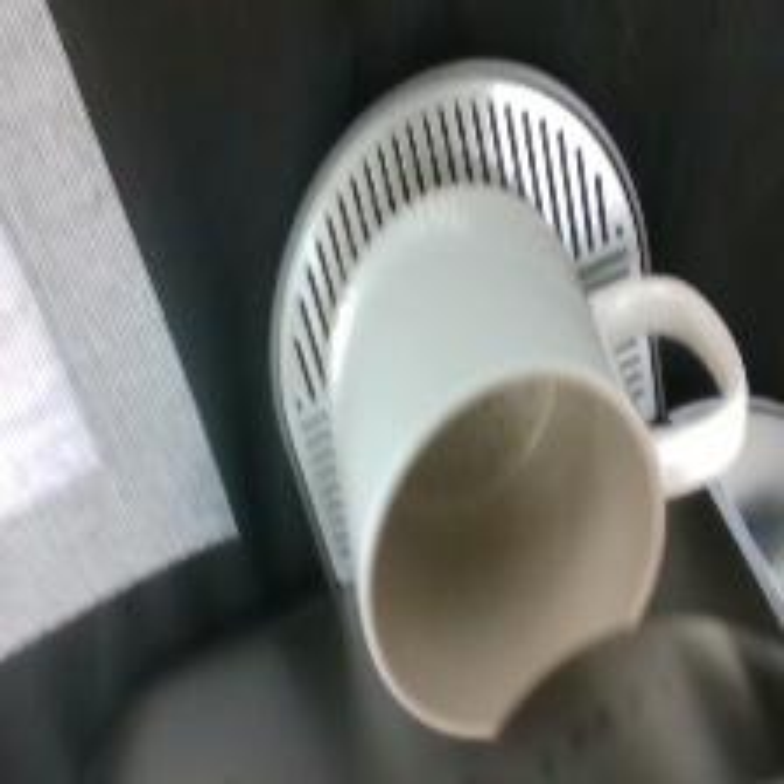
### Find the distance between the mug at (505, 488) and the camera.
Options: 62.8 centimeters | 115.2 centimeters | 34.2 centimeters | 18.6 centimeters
34.2 centimeters

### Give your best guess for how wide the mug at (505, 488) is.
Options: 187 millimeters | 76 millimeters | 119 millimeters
119 millimeters

